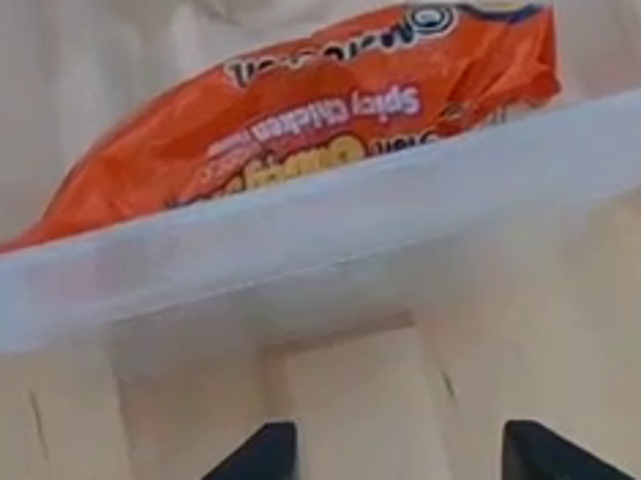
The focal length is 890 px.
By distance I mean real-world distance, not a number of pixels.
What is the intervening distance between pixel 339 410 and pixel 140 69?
13.3cm

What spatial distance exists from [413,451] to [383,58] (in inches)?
4.71

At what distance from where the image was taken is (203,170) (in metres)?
0.19

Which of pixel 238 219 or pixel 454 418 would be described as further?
pixel 454 418

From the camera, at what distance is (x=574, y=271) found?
0.27 m

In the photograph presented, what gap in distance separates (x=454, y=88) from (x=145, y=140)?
69 mm

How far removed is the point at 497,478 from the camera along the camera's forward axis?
251 mm

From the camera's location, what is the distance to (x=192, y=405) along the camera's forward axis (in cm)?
26.5

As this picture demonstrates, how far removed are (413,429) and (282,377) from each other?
42 millimetres

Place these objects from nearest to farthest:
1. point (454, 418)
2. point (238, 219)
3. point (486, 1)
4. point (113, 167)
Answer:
point (238, 219), point (113, 167), point (454, 418), point (486, 1)

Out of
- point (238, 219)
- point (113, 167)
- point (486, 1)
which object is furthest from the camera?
point (486, 1)

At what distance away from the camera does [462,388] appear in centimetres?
26.0

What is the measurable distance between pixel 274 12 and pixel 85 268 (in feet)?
0.63

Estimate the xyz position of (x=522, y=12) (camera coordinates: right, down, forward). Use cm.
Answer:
(4.4, -4.9, 19.5)

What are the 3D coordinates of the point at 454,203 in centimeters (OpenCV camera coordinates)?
(2.0, -0.5, 13.5)

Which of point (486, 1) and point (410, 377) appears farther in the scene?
point (486, 1)

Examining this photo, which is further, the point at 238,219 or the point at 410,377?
the point at 410,377

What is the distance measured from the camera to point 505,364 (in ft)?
0.86

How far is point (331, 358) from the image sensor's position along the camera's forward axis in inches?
10.48

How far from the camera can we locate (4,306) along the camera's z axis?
132 millimetres

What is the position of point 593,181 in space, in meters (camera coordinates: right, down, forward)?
(0.041, -0.009, 0.136)

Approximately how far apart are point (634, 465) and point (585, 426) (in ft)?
0.06

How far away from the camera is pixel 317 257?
134 mm
